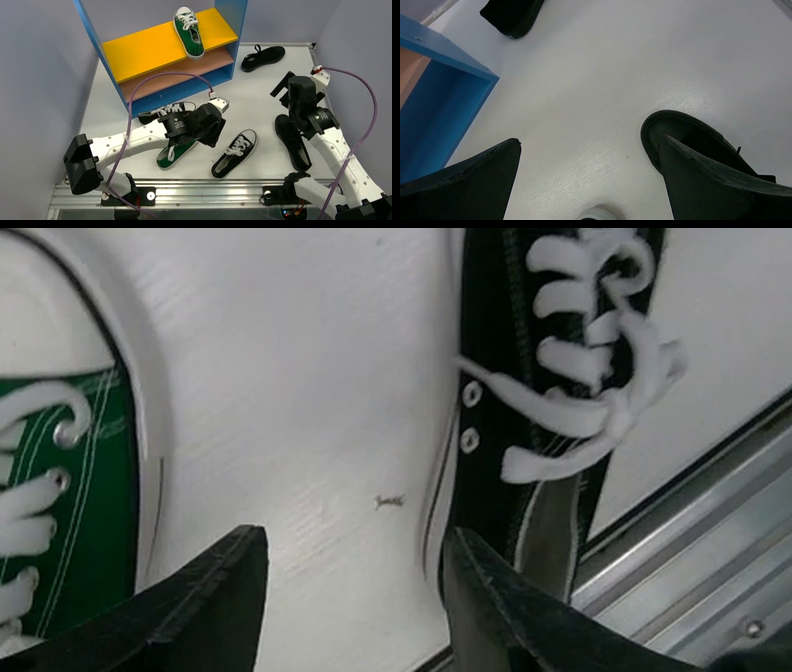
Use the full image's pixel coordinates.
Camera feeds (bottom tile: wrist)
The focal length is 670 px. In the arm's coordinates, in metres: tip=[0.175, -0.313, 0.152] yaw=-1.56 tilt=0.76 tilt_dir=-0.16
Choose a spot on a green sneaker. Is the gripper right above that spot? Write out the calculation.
Green sneaker: at (83, 508)
Where the gripper would land: (314, 457)
Error right in the image ~ -0.084 m
Error up in the image ~ -0.010 m
Image right, in the arm's axes = (cos(yaw), sin(yaw)) = (cos(-1.56), sin(-1.56)) = (0.011, -1.000)
Image up, in the arm's axes = (-sin(yaw), cos(yaw)) = (1.000, 0.011)
Move = error right * image right + error up * image up = -0.084 * (0.011, -1.000) + (-0.010) * (1.000, 0.011) = (-0.011, 0.084) m
Goal = tip + move = (0.175, -0.313) + (-0.011, 0.084) = (0.164, -0.229) m
Length of the move = sqrt((-0.011)**2 + 0.084**2) = 0.085 m
Lined up (within 0.02 m)? 0.085 >= 0.02, so no
